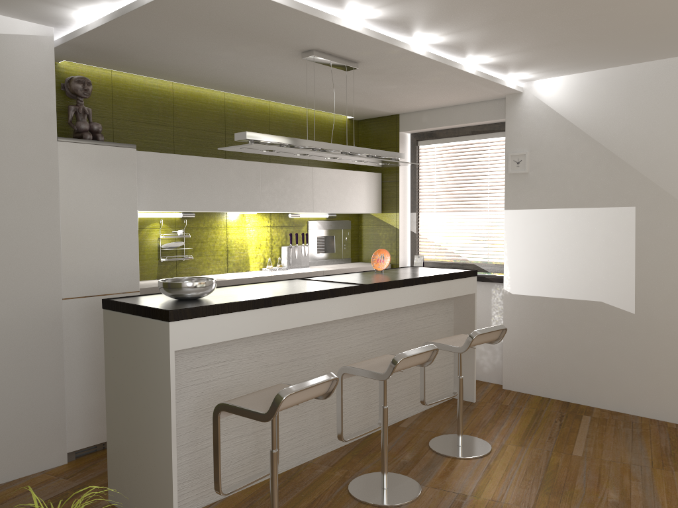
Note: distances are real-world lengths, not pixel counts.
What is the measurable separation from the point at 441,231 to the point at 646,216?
206 cm

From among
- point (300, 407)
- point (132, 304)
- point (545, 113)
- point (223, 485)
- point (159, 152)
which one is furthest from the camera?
point (545, 113)

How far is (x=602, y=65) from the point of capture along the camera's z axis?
4568 mm

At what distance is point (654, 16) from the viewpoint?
3481mm

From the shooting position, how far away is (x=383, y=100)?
5469mm

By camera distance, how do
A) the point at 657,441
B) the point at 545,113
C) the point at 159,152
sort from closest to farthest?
the point at 657,441
the point at 159,152
the point at 545,113

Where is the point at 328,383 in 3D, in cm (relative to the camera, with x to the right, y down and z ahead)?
(-5, 60, 272)

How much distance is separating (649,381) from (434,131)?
10.1 feet

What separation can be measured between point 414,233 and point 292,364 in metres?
2.99

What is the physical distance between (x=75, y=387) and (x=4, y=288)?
31.2 inches

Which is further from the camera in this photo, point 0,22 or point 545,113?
point 545,113

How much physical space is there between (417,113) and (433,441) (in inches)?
132

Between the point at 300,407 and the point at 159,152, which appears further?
the point at 159,152

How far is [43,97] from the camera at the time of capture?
11.8 feet

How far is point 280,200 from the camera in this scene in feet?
17.2

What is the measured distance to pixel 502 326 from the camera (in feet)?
12.8

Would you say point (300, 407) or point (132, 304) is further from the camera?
point (300, 407)

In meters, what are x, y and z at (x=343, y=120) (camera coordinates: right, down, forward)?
(0.05, -1.45, 6.34)

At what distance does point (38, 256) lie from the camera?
360 centimetres

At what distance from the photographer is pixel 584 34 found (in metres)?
3.80

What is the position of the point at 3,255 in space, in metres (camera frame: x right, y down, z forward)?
(-1.97, 0.01, 3.46)

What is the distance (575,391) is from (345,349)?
7.27 feet

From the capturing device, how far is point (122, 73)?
4.46 meters
